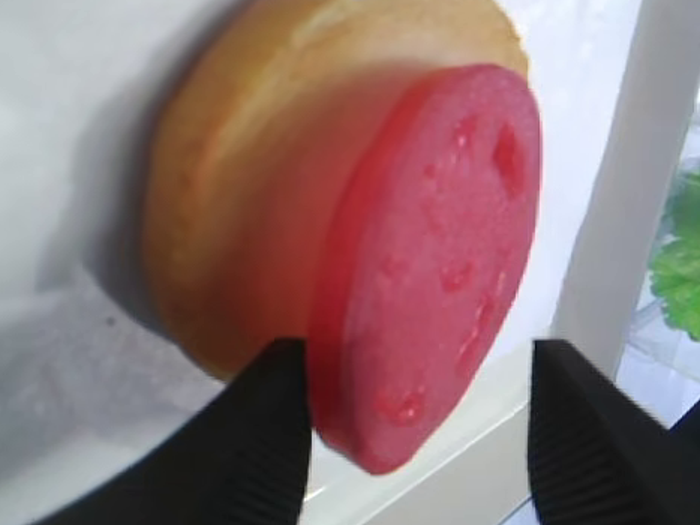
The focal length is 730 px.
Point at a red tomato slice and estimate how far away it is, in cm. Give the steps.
Pixel: (433, 222)
Endpoints: (351, 457), (492, 66)
Span in the image = √((492 − 351)² + (457 − 66)²) = 416 px
Real span ≈ 7.2 cm
Depth = focal length × real span / span in the image = 730 × 7.2 / 416 = 12.6 cm
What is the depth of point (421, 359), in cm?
13.6
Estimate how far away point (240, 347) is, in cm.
12.5
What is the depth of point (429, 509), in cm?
23.9
